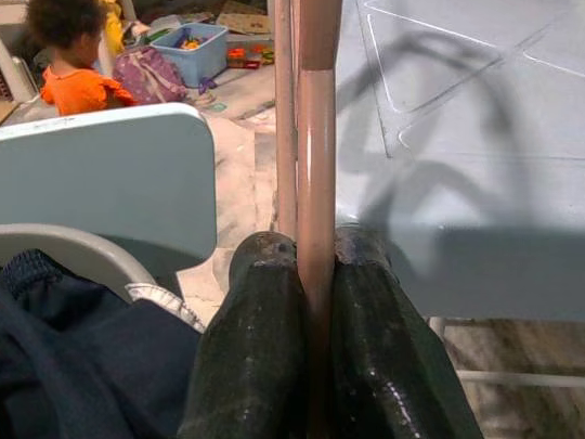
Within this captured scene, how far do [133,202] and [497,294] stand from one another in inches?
14.69

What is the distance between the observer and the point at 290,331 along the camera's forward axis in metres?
0.06

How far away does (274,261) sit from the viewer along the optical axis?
0.08m

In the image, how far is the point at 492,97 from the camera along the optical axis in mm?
184

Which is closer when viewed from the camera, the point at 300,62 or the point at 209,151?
the point at 300,62

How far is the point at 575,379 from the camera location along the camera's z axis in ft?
2.92

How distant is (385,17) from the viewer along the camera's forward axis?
265 millimetres

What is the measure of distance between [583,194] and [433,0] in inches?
8.04

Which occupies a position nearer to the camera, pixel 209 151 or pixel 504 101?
pixel 504 101

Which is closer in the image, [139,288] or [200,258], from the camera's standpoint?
[139,288]

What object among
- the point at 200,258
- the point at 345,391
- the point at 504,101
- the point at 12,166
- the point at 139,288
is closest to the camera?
the point at 345,391

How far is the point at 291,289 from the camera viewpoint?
71 mm

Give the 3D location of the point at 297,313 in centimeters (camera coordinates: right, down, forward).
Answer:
(0.1, 1.5, 6.8)

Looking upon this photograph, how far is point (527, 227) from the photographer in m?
0.13

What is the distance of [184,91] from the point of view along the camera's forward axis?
1.66 m

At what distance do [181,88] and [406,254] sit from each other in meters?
1.65

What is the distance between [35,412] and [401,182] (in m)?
0.21

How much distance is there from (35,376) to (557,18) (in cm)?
35.1

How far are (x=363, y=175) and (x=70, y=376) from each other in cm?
20.0

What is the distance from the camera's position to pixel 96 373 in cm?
24.2

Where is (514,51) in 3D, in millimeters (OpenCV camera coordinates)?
(109, -83, 221)

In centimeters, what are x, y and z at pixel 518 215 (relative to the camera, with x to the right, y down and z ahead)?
(6.6, -0.1, 13.0)

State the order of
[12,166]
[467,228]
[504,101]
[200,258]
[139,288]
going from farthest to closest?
[200,258] → [12,166] → [139,288] → [504,101] → [467,228]
